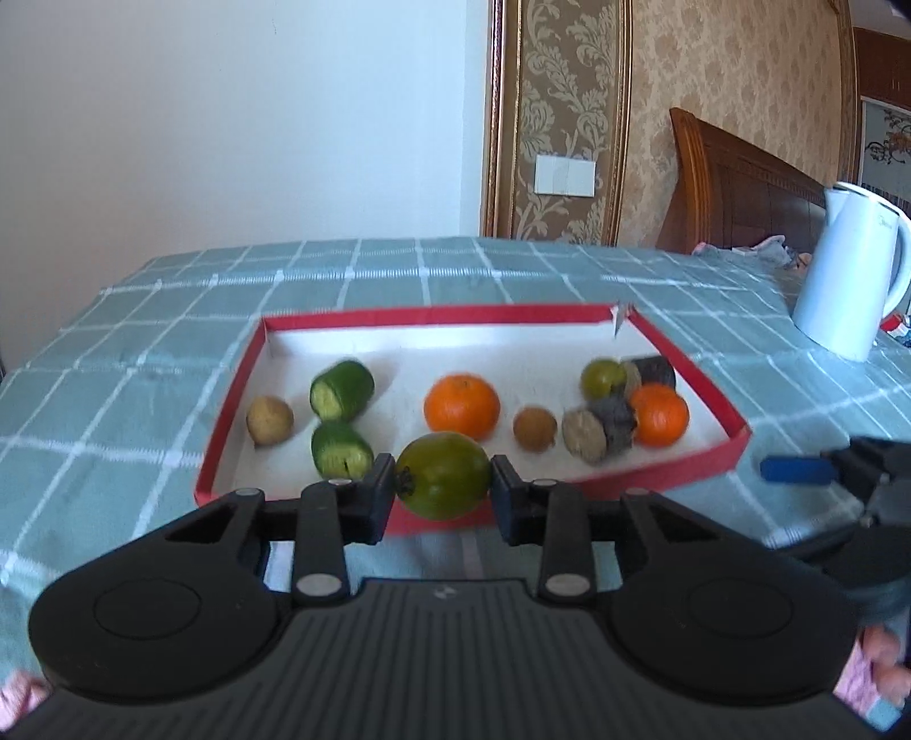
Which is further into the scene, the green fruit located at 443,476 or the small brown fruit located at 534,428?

the small brown fruit

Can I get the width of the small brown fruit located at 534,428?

2.7 cm

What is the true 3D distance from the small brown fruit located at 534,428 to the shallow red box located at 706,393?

13.7 cm

